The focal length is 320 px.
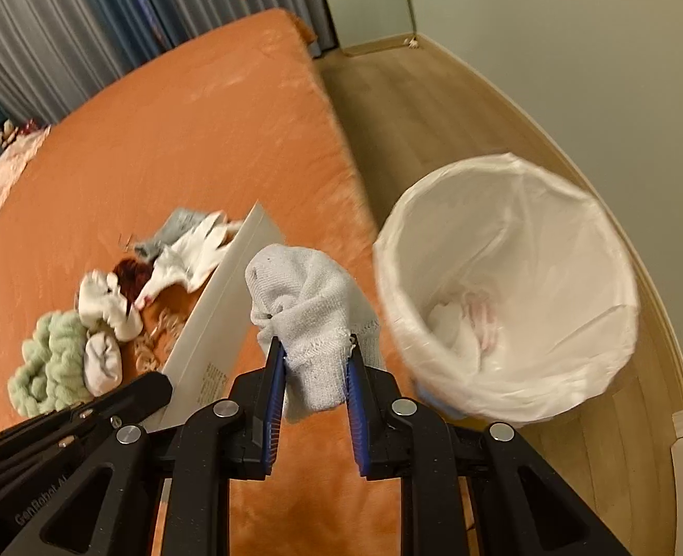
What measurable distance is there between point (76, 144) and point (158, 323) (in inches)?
37.92

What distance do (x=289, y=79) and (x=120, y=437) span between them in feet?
2.148

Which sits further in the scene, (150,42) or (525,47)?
(150,42)

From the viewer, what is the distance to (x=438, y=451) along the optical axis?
6.6 centimetres

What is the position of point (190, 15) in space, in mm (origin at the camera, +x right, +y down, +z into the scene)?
(-823, -1491, 1225)

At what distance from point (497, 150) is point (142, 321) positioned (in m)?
1.185

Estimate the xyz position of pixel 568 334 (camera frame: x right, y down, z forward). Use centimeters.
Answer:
(25.9, 6.5, 29.7)

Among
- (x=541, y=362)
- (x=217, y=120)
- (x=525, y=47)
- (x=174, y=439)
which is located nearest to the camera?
(x=174, y=439)

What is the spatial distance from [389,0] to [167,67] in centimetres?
140.1

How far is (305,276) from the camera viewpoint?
0.396 feet

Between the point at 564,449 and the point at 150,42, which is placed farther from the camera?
the point at 150,42

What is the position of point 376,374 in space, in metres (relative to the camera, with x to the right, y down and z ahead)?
(0.011, 0.031, 0.100)

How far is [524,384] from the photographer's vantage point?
0.617ft

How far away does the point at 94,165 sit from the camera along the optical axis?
0.588 metres

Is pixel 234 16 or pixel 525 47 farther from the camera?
pixel 234 16

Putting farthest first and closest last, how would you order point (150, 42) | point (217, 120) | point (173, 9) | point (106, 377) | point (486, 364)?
point (150, 42)
point (173, 9)
point (217, 120)
point (486, 364)
point (106, 377)

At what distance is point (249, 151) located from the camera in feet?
1.421

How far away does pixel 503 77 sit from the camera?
1.018 m

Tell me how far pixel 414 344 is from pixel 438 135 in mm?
1111

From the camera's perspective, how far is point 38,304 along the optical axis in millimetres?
388

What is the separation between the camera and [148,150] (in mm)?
532

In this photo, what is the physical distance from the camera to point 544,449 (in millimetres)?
560

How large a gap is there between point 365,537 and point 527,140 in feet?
4.282
